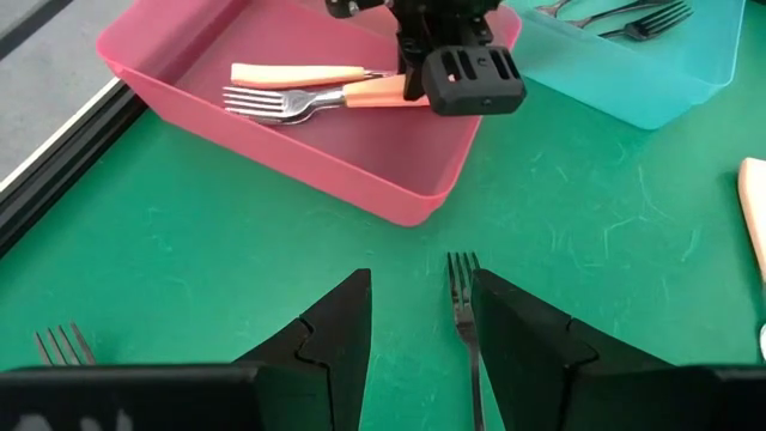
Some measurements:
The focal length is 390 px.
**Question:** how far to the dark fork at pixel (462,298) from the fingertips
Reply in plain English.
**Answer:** Distance is 6.7 inches.

